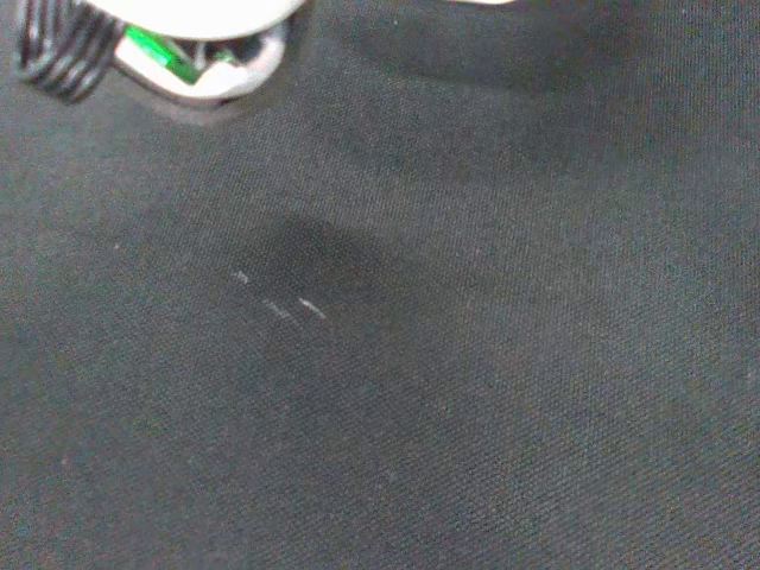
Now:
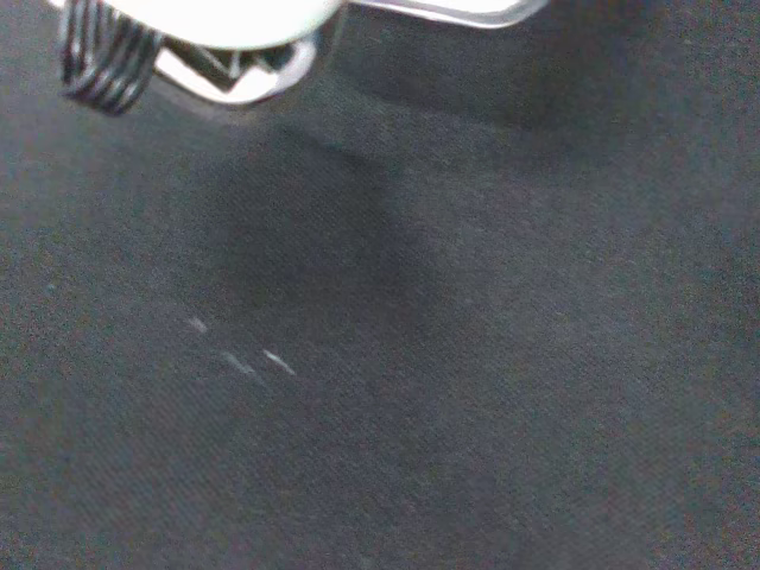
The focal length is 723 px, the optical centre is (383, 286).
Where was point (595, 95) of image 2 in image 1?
[595, 64]
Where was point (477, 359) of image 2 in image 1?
[486, 302]
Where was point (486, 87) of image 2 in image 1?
[494, 60]
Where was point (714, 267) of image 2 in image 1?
[702, 217]
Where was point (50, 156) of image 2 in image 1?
[108, 134]
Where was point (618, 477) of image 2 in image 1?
[610, 401]
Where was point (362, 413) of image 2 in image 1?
[385, 350]
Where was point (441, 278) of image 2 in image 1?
[453, 233]
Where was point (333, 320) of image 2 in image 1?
[358, 271]
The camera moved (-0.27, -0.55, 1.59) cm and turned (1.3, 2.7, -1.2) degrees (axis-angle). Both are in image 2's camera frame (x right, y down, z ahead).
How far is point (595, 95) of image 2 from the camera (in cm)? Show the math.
Same point in image 1: (595, 64)
Lens distortion: small
Corrected for the turn = (595, 64) rotated by (-1.3, -2.7, 1.2) degrees = (562, 89)
Disparity in x = 562 − 595 = -33 px
Pixels from centre = 562 − 383 = 179 px
Depth = (focal length × move right − pixels from centre × move ahead) ÷ disparity = (723 × (-0.27) − 179 × 1.59) ÷ (-33) = (-195.21 − 284.61) ÷ (-33) = -479.82 ÷ (-33) = 14.5 cm
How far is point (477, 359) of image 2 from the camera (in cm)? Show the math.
Same point in image 1: (486, 302)
Lens distortion: small
Corrected for the turn = (486, 302) rotated by (-1.3, -2.7, 1.2) degrees = (451, 320)
Disparity in y = 320 − 359 = -39 px
Pixels from centre = 320 − 286 = 34 px
Depth = (focal length × move down − pixels from centre × move ahead) ÷ disparity = (723 × (-0.55) − 34 × 1.59) ÷ (-39) = (-397.65 − 54.06) ÷ (-39) = -451.71 ÷ (-39) = 11.6 cm
